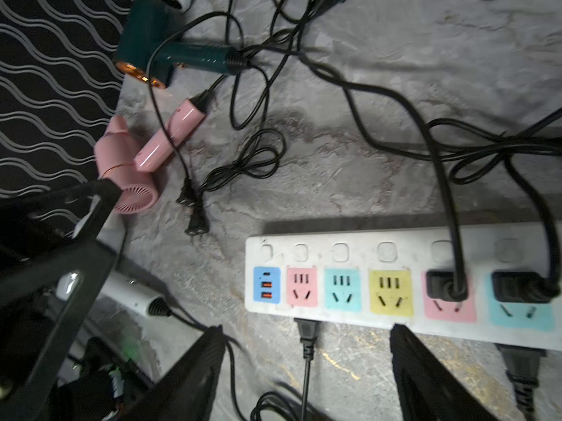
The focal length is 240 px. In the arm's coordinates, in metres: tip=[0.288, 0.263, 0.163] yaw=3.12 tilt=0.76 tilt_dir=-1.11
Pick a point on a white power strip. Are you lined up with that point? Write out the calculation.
White power strip: at (334, 276)
Going straight down, the gripper lands at: (367, 295)
Gap right in the image ≈ -0.030 m
Gap up in the image ≈ 0.013 m
Image right, in the arm's axes = (cos(yaw), sin(yaw)) = (cos(3.12), sin(3.12)) = (-1.000, 0.022)
Image up, in the arm's axes = (-sin(yaw), cos(yaw)) = (-0.022, -1.000)
Move = gap right * image right + gap up * image up = -0.030 * (-1.000, 0.022) + 0.013 * (-0.022, -1.000) = (0.030, -0.014) m
Target = tip + move = (0.288, 0.263) + (0.030, -0.014) = (0.318, 0.249) m
Length of the move = sqrt(0.030^2 + (-0.014)^2) = 0.033 m
Lined up (within 0.02 m)? 0.033 >= 0.02, so no
